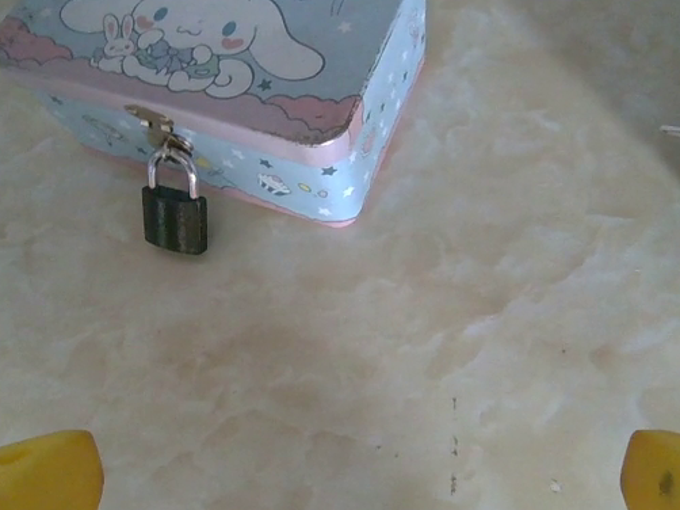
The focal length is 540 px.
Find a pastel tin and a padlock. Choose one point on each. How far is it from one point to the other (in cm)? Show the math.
Pastel tin: pixel (272, 40), depth ~ 22.0 cm
Padlock: pixel (174, 213), depth ~ 25.0 cm
Gap in the image plane ~ 8.6 cm
Depth gap = 25.0 - 22.0 = 3.0 cm
Distance = sqrt(gap in the image plane**2 + depth gap**2) = sqrt(8.6**2 + 3.0**2) = 9.1 cm
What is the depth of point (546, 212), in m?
0.259
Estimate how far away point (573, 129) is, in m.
0.276
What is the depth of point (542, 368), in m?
0.229
